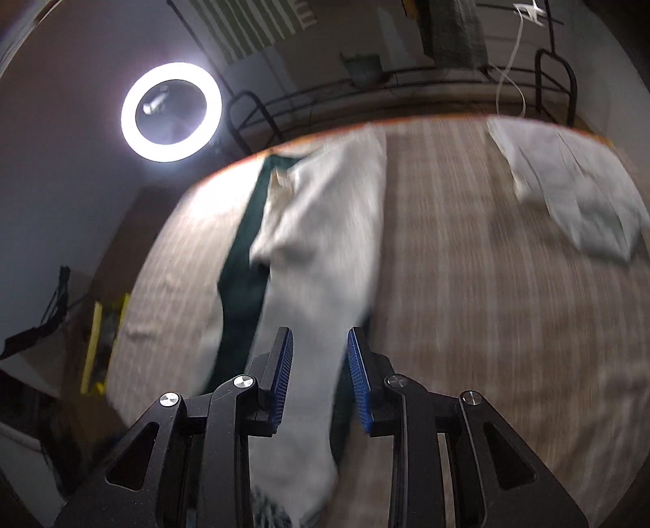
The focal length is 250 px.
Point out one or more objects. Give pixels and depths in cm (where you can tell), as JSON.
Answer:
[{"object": "garment", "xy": [321, 228], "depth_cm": 30.2}, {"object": "black metal rack", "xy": [403, 85], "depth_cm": 66.4}, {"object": "ring light", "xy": [171, 112]}]

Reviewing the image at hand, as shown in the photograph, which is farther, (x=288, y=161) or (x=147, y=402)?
(x=288, y=161)

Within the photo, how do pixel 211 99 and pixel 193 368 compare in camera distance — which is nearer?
pixel 193 368

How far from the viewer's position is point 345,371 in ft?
0.666

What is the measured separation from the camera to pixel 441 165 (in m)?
0.281

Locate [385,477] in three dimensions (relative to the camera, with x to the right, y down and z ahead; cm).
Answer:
(5.2, 16.2, 14.2)

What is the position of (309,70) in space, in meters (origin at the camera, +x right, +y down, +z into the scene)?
(-0.052, -1.072, 1.021)

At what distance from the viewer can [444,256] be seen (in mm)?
220

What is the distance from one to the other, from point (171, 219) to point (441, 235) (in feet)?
2.063

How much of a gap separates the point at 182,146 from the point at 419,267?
59.7cm

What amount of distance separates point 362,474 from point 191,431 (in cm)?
15.9

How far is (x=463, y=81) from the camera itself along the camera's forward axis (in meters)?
0.573

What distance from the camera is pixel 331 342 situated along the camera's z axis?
0.728ft

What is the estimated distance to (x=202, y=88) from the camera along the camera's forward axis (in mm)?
407

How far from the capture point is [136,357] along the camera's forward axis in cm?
35.4

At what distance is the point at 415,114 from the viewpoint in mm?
891

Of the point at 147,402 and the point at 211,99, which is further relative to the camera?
the point at 211,99

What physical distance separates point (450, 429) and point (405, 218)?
0.233 meters
